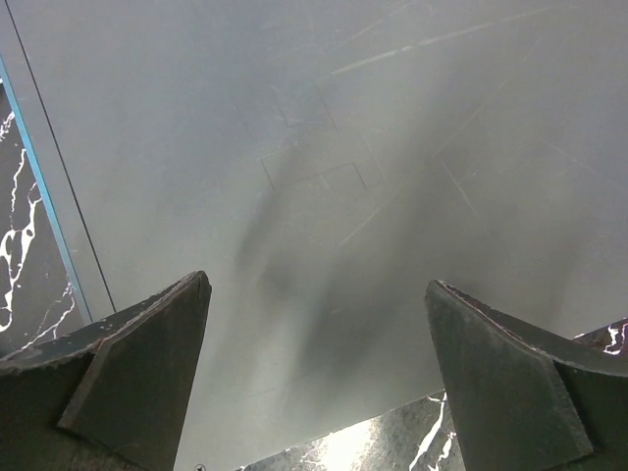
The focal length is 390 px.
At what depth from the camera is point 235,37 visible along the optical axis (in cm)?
19.0

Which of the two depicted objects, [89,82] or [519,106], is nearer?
[519,106]

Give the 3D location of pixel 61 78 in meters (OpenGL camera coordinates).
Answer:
(-0.144, 0.090, -0.213)

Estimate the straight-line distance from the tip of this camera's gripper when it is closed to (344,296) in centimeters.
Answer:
2.5

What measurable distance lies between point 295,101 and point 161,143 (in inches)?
2.88

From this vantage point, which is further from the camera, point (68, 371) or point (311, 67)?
point (311, 67)

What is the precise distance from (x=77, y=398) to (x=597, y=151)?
18.6cm

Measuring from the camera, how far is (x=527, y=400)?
7.6 cm

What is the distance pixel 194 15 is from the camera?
196mm

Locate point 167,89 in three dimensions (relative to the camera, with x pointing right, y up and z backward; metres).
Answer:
(-0.078, 0.077, -0.197)

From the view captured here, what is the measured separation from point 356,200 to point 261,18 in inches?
4.07

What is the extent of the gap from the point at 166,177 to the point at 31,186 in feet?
0.476

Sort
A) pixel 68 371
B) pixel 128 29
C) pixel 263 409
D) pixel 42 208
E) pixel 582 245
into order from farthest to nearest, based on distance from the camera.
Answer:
pixel 42 208 > pixel 128 29 > pixel 263 409 > pixel 582 245 > pixel 68 371

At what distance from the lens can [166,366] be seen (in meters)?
0.109

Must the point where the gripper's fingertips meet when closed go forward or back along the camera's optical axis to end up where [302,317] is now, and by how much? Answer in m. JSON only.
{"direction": "forward", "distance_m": 0.024}

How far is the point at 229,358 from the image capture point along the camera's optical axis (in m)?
0.180

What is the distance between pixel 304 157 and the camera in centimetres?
17.8

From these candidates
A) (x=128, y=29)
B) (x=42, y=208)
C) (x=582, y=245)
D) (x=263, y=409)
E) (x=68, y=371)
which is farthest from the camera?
(x=42, y=208)

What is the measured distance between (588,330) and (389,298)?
0.077 meters

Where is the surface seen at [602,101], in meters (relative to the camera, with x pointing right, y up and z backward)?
(0.113, 0.055, -0.151)

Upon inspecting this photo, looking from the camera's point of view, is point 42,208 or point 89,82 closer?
point 89,82

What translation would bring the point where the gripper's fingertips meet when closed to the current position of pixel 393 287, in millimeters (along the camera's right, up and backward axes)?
(34, -1, -15)

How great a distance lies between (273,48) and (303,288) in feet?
0.381

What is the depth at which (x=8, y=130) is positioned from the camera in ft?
0.904

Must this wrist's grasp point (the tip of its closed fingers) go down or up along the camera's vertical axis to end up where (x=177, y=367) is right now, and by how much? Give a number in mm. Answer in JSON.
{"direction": "down", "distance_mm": 20}

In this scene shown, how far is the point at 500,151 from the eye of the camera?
15.8 centimetres

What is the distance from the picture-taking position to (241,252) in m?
0.182
